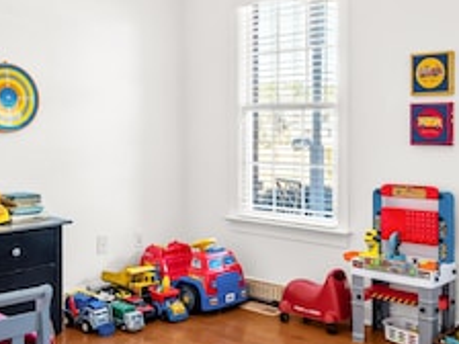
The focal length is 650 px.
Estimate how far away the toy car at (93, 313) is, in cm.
403.1
